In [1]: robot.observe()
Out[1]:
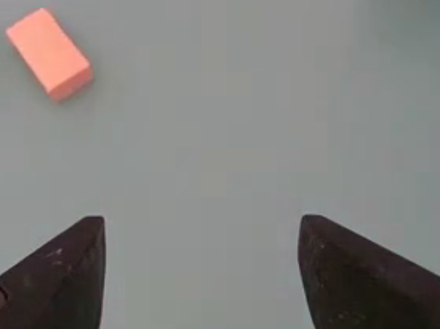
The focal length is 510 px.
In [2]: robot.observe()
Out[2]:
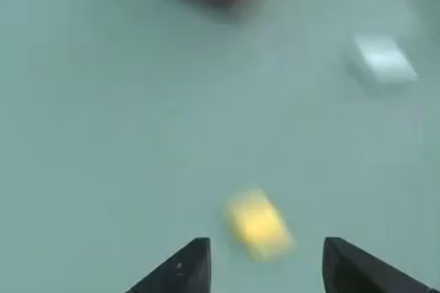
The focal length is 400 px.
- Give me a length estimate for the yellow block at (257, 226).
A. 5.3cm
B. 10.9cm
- A
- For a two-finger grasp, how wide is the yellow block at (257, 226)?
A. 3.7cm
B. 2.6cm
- A
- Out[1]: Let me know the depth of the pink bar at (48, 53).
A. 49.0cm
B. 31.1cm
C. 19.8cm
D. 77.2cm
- B
